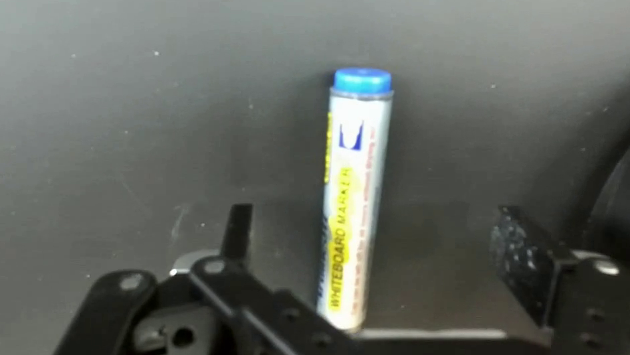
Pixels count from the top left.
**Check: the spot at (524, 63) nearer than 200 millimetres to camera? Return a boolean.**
true

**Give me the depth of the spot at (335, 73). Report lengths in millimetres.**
164 millimetres

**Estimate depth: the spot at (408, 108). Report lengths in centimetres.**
17.3 centimetres

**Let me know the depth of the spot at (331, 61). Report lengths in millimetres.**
163 millimetres

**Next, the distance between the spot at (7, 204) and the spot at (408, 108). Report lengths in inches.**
5.6 inches

